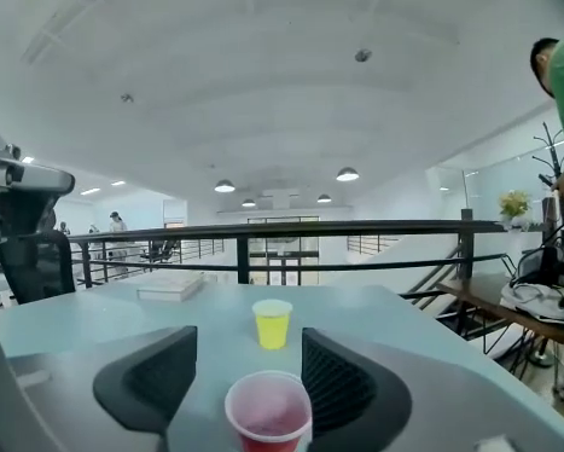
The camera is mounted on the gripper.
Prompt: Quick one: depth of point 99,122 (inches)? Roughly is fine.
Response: Seen from the camera, point 99,122 lies at a depth of 83 inches.

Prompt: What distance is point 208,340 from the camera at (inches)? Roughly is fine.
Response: The range from the camera to point 208,340 is 12 inches.

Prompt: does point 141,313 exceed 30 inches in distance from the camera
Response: no

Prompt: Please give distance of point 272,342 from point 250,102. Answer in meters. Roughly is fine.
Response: The real-world distance between point 272,342 and point 250,102 is approximately 4.03 meters.

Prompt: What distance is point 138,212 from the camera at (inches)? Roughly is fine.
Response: In camera coordinates, point 138,212 has a depth of 196 inches.

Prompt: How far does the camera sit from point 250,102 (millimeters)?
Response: From the viewpoint of this photo, point 250,102 is 3254 millimeters away.

